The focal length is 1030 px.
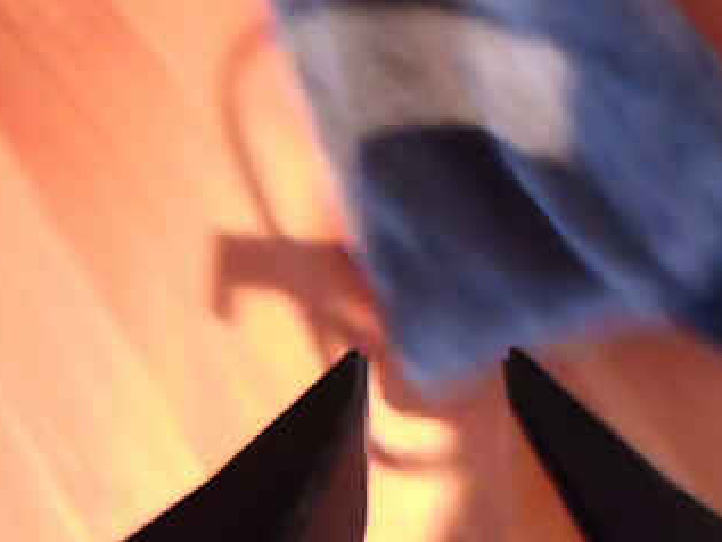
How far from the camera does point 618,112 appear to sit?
0.174 m

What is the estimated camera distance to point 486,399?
22.5 cm

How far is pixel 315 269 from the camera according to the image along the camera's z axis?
0.237 m

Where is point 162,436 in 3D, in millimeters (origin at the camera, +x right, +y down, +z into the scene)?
(-47, 39, 257)

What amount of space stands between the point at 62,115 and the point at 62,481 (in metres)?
0.091

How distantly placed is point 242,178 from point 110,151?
3.6cm

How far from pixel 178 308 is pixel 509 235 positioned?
0.094 meters

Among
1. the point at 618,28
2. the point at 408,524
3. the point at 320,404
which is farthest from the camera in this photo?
the point at 408,524

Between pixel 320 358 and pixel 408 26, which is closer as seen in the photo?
pixel 408 26

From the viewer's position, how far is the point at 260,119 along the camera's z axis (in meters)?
0.238

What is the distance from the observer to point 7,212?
0.874 ft

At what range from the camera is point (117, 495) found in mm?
263

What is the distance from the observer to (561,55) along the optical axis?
17.7 cm

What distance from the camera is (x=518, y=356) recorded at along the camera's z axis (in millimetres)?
131

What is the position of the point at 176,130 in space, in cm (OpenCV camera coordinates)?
(-4.4, -3.3, 24.6)

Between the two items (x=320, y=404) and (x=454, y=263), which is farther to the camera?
(x=454, y=263)

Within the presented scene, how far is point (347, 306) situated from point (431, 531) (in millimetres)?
52

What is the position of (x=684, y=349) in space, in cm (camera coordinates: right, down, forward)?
(6.5, 1.6, 20.9)

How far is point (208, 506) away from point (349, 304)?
0.141m

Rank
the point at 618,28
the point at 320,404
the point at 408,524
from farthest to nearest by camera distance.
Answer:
the point at 408,524, the point at 618,28, the point at 320,404

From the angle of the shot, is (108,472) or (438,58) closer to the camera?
(438,58)

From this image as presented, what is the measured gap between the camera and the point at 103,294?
25.9 cm

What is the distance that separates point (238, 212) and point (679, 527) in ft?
0.548
